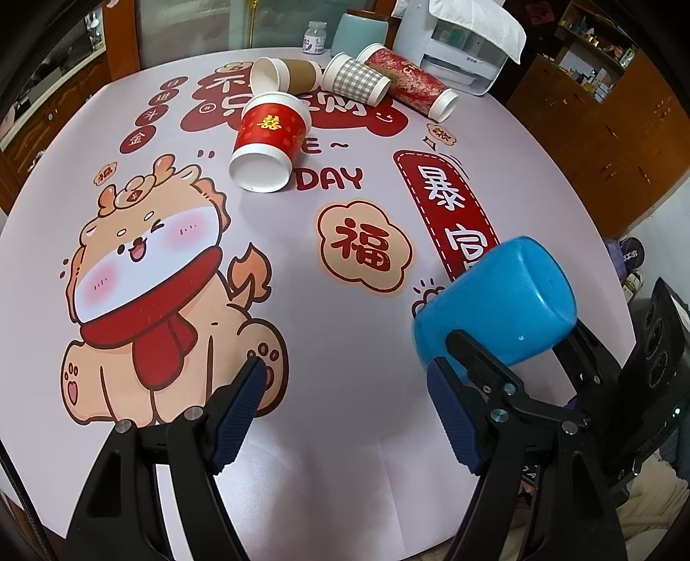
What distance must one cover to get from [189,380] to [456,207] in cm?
30.6

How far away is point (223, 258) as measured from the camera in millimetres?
192

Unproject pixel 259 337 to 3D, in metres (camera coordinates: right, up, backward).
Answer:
(-0.058, -0.031, -0.175)

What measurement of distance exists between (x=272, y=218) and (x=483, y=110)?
60.6 cm

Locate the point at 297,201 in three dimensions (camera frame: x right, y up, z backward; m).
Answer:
(-0.042, 0.083, -0.228)

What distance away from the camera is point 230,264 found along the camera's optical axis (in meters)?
0.191

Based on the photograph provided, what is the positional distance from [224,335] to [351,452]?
0.390ft

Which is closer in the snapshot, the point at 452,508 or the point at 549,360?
the point at 452,508

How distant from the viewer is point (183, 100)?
27.6cm

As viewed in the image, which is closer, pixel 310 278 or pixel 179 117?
pixel 310 278

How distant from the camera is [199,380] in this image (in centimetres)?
15.4

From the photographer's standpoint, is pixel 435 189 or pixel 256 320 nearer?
pixel 256 320

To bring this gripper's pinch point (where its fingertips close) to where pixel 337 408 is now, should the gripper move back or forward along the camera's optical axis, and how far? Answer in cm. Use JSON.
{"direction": "forward", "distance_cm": 3.7}

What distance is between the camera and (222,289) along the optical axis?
182mm

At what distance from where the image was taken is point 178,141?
0.236 m

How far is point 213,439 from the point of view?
66 mm

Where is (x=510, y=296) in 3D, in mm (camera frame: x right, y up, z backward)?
(85, -2, -116)

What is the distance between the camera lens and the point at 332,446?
15.6 cm

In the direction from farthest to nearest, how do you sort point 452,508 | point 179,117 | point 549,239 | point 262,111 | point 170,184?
point 549,239 → point 179,117 → point 170,184 → point 262,111 → point 452,508

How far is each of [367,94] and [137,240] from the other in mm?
344

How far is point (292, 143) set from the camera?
0.197 metres

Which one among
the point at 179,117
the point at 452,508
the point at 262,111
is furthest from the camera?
the point at 179,117

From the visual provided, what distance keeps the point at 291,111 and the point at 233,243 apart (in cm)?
12.9

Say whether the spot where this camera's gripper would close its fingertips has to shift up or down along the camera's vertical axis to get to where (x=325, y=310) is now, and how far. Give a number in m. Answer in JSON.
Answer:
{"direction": "up", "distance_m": 0.022}

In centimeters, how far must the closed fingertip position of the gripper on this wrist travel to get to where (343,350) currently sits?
5.4

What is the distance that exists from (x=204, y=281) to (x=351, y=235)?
127 mm

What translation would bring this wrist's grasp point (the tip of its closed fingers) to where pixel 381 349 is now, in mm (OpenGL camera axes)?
(27, -7, -59)
